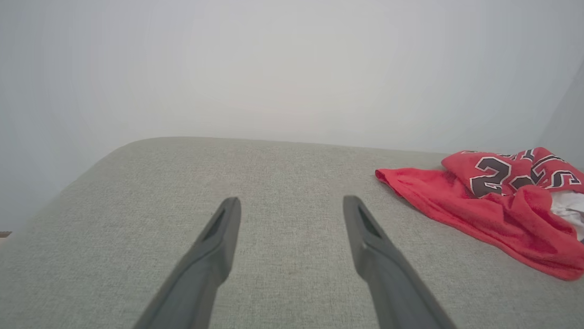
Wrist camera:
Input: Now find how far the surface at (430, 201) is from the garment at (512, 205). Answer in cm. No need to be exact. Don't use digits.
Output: Nine centimetres.
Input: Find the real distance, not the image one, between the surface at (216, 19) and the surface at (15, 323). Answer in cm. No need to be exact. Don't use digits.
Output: Fifty-eight centimetres.
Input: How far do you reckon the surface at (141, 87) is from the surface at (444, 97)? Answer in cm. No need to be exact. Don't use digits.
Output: Seventy-four centimetres.
